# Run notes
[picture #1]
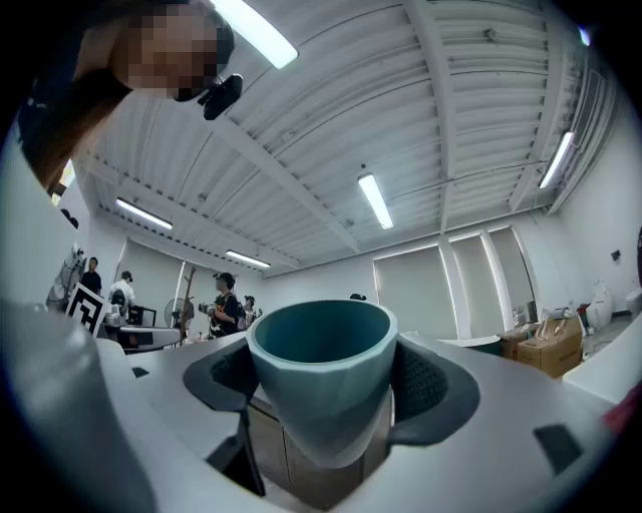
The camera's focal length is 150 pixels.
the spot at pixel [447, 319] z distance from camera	2.59 m
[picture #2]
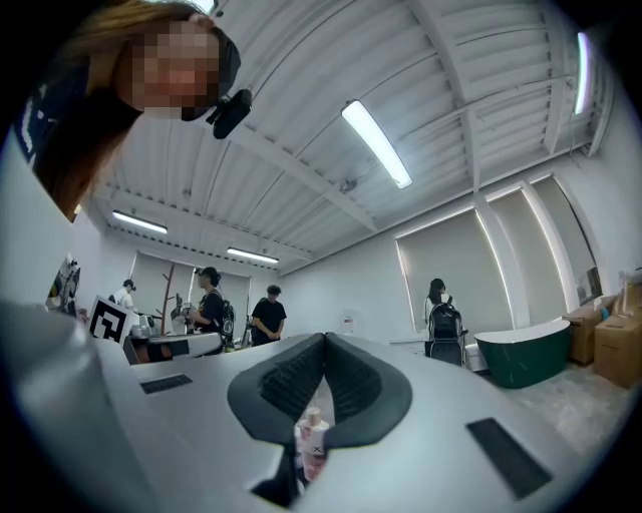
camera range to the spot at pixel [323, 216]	2.95 m
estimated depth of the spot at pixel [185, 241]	3.35 m
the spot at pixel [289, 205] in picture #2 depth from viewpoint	2.59 m
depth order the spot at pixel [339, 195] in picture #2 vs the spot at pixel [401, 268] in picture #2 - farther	The spot at pixel [401, 268] in picture #2
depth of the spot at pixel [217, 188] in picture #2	2.03 m
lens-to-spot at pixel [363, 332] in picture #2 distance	3.03 m
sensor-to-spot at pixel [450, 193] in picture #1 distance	1.91 m
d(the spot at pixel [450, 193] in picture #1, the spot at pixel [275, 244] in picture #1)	3.97 m
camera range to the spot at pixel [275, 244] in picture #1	3.93 m
